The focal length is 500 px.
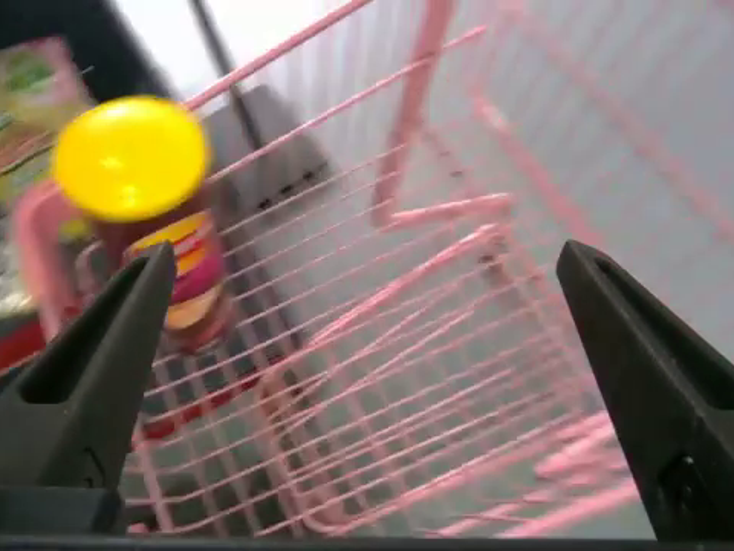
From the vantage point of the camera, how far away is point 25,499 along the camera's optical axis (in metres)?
0.058

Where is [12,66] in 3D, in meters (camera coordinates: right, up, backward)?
(-0.297, 0.175, -0.394)

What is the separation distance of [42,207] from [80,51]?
390mm

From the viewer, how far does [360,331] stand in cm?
98.6

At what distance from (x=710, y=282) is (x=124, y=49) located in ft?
3.676

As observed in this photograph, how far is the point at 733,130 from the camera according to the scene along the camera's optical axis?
116.2 cm

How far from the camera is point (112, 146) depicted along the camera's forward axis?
0.205 m

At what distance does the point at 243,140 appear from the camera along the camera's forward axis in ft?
3.611

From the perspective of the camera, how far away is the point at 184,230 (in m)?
0.239

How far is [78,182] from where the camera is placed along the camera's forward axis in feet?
0.655

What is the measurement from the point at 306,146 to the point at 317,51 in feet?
1.239

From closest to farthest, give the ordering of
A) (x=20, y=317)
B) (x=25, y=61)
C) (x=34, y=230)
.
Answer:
(x=34, y=230) < (x=25, y=61) < (x=20, y=317)

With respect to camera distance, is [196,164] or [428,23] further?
[428,23]

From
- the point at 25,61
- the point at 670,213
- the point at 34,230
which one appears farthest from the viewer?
the point at 670,213

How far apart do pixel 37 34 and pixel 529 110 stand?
0.991 m

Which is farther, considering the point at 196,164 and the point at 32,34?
the point at 32,34

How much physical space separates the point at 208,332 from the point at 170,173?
0.535 ft

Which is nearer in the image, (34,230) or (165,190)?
(165,190)

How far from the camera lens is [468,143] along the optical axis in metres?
1.170

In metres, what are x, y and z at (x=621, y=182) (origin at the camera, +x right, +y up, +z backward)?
(0.535, 0.196, -1.112)

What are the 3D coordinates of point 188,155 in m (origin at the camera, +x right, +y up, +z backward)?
(-0.080, 0.053, -0.216)

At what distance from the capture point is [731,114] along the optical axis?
46.29 inches

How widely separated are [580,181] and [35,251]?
1073 millimetres
